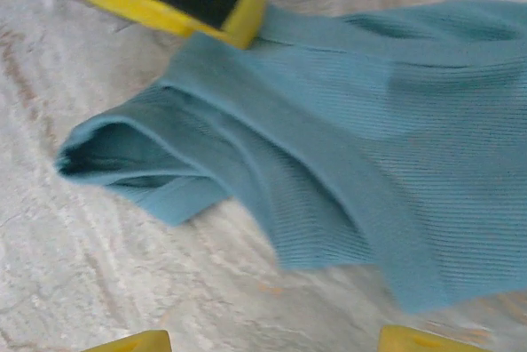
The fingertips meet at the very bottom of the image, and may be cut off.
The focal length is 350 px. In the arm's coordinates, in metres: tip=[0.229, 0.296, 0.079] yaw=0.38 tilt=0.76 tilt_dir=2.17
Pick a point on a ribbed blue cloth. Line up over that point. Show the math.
Ribbed blue cloth: at (382, 138)
Spot straight below the gripper: (303, 334)
Error right in the picture ≈ 0.040 m
Error up in the picture ≈ 0.080 m
Picture right, in the arm's axes = (cos(yaw), sin(yaw)) = (cos(0.38), sin(0.38)) = (0.929, 0.371)
Picture up, in the arm's axes = (-sin(yaw), cos(yaw)) = (-0.371, 0.929)
Move = error right × picture right + error up × picture up = 0.040 × (0.929, 0.371) + 0.080 × (-0.371, 0.929) = (0.007, 0.089) m
New position = tip + move = (0.229, 0.296) + (0.007, 0.089) = (0.236, 0.385) m
Length of the move = √(0.007² + 0.089²) = 0.089 m
Lined up already (within 0.02 m)? 0.089 ≥ 0.02, so no
